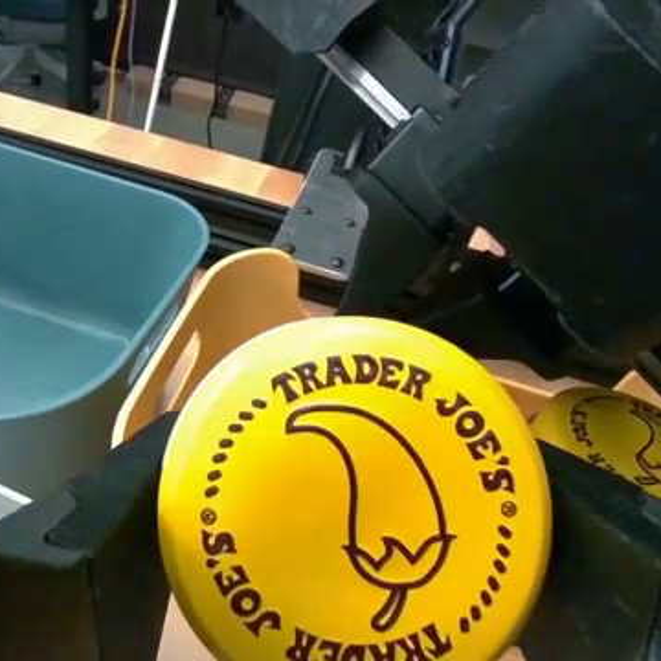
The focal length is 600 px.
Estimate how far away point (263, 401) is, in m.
0.07
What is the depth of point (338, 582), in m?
0.07
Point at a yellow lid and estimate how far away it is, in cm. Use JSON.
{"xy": [355, 494], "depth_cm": 6.9}
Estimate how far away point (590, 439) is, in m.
0.15
